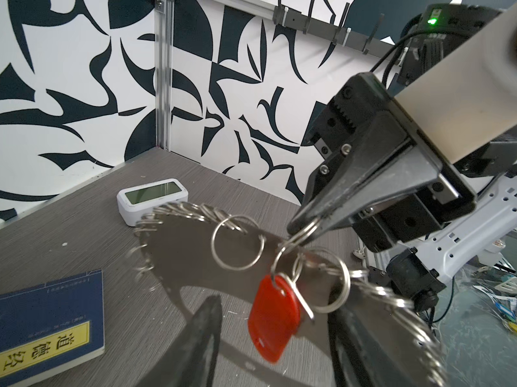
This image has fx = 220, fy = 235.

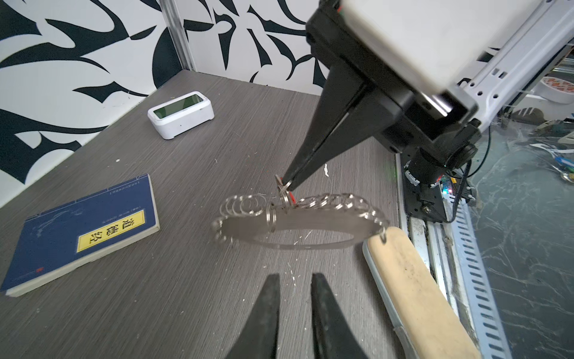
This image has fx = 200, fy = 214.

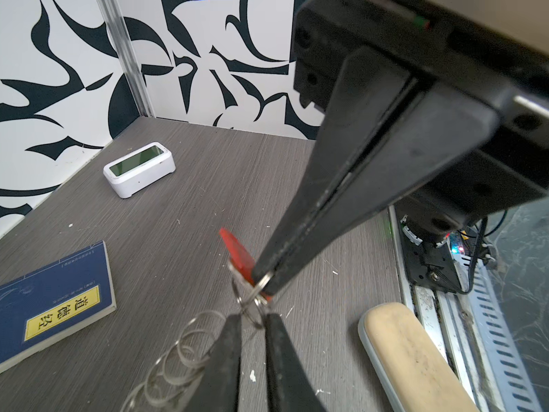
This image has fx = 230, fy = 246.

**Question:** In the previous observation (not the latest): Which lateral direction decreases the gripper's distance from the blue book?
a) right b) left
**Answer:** b) left

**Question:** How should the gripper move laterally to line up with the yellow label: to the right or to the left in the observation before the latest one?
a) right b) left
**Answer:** b) left

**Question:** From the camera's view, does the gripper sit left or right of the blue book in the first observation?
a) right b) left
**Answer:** a) right

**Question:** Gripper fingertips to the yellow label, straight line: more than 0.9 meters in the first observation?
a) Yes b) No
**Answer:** b) No

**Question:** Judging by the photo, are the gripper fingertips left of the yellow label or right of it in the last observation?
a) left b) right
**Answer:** b) right

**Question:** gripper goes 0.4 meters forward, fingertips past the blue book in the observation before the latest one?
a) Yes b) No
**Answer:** a) Yes

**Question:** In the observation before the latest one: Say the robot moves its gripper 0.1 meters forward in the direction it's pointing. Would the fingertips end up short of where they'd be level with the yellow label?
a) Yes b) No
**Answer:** a) Yes

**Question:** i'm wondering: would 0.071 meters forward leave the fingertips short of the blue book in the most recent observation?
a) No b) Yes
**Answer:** b) Yes

